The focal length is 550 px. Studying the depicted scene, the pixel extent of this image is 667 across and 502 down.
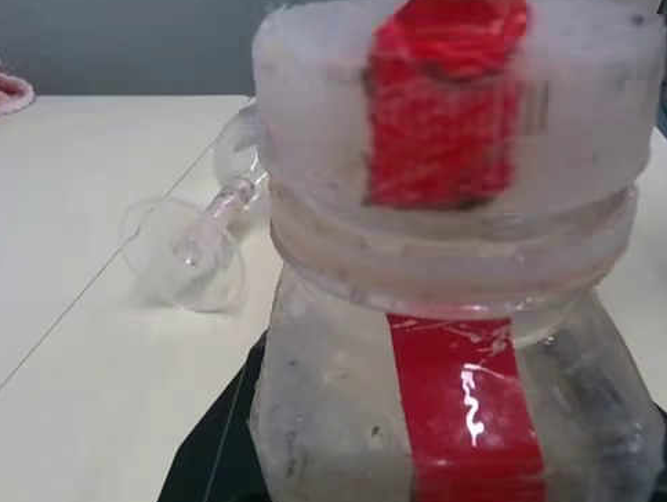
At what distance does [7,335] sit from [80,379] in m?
0.064

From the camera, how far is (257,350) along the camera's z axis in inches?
2.93

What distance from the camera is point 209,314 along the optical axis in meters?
0.293

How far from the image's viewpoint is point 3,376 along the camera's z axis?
0.881ft

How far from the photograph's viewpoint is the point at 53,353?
0.280 meters

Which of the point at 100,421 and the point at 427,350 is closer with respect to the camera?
the point at 427,350

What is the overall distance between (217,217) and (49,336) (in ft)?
0.369

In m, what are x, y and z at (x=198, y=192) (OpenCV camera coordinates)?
(-0.099, -0.042, 0.415)

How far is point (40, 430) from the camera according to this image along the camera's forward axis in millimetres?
238

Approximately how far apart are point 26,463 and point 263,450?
210 millimetres

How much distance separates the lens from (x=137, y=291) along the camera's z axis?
0.317 m

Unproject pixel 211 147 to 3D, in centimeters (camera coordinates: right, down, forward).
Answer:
(-10.7, -9.2, 50.1)

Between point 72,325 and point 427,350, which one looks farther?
point 72,325

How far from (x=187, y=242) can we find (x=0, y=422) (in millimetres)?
142

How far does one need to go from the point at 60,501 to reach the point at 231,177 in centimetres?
20.7

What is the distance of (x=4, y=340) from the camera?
29.2cm

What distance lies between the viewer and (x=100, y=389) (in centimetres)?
25.6

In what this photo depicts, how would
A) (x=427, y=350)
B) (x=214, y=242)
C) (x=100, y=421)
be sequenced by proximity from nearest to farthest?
(x=427, y=350) < (x=100, y=421) < (x=214, y=242)

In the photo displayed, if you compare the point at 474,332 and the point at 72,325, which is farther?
the point at 72,325

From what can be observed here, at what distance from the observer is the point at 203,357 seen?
268mm

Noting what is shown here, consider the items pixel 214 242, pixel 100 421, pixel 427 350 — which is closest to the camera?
pixel 427 350

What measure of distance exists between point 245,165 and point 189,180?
101mm

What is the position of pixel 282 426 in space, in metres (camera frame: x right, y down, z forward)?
(-0.006, 0.020, 0.060)
